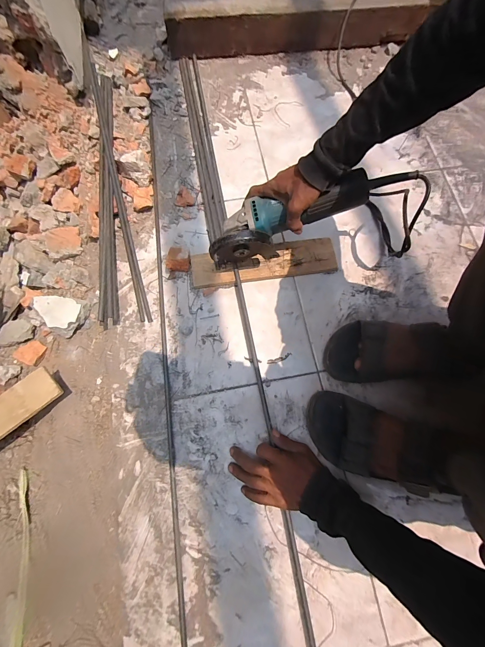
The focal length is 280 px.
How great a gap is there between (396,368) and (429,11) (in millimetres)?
885

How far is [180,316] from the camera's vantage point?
54.5 centimetres

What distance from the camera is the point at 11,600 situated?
457 millimetres

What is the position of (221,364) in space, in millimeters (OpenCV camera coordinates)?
(-39, 75, 522)

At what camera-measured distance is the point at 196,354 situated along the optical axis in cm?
52.5

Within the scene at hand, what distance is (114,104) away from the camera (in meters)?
0.672

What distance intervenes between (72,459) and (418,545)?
516 millimetres

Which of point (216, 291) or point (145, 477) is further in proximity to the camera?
point (216, 291)

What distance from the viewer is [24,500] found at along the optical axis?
0.498 m

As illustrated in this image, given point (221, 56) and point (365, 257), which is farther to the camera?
point (221, 56)

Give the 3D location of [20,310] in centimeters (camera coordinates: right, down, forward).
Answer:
(-44.8, -2.7, 57.0)

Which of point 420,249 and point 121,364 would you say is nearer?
point 121,364

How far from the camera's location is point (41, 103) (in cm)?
60.2

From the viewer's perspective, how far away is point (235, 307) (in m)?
0.555

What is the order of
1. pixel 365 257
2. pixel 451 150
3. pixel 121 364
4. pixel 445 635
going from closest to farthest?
pixel 445 635 → pixel 121 364 → pixel 365 257 → pixel 451 150

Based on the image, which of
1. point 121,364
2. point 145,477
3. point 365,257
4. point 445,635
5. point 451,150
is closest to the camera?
point 445,635

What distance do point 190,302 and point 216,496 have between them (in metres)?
0.340

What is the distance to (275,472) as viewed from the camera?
1.395 ft

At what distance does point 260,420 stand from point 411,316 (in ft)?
1.153

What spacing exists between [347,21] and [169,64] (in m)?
0.448

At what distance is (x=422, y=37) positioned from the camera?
0.915ft

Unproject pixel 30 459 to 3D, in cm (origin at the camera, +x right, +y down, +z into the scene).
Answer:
(-38.3, 24.6, 51.1)

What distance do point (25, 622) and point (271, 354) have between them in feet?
1.897
